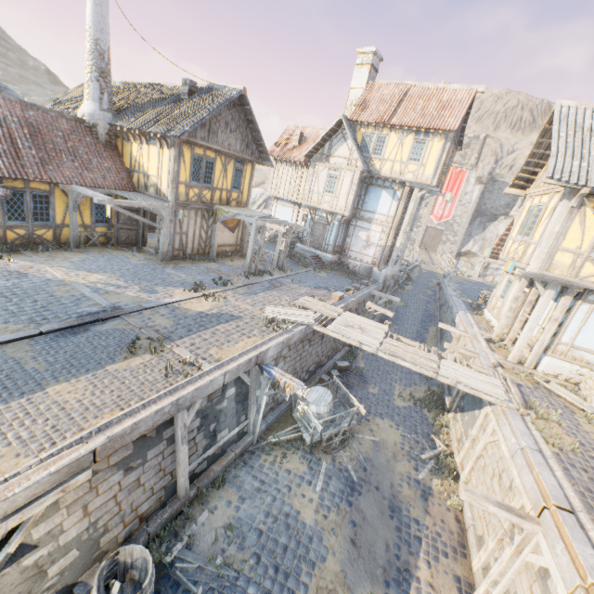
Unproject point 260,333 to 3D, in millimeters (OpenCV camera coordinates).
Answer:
(-1282, 1282, 10383)

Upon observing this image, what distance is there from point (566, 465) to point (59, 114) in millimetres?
22744

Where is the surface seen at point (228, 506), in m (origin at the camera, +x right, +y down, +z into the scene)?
(-1.83, 5.61, 7.96)

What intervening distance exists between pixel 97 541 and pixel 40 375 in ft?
11.8

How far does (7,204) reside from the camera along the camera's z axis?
11875mm

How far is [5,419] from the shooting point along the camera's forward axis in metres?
5.32

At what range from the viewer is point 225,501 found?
26.4 feet

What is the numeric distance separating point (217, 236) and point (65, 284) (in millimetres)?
8295

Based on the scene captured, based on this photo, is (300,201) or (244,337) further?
(300,201)

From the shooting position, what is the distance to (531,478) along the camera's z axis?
22.4 feet

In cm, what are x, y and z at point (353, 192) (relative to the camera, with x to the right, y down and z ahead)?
(384, -714, 2030)

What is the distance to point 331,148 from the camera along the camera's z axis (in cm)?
2092

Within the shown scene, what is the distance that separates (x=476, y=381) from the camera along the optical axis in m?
10.1

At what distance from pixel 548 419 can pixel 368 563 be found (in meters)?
6.96

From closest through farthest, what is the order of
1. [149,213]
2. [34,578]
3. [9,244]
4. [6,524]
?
[6,524]
[34,578]
[9,244]
[149,213]

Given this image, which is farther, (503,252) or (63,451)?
(503,252)

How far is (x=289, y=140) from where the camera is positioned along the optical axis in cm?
2488

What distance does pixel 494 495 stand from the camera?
27.0 ft

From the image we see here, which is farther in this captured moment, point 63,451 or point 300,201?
point 300,201

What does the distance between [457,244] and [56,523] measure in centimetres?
5572

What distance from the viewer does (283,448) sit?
10102 millimetres

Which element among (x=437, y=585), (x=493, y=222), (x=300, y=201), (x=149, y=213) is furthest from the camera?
(x=493, y=222)

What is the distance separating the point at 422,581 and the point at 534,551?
109 inches
